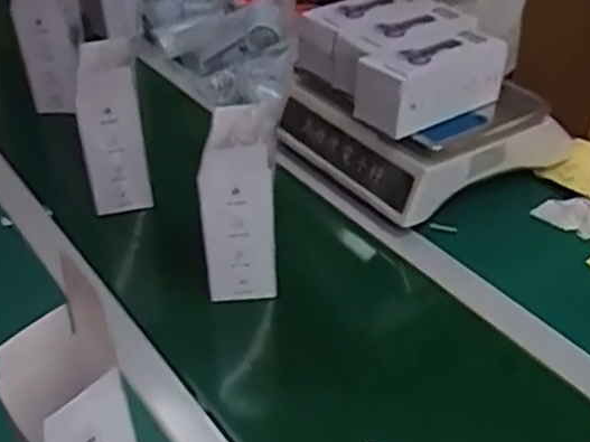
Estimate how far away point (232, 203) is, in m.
0.76
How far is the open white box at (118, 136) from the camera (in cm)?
92.7
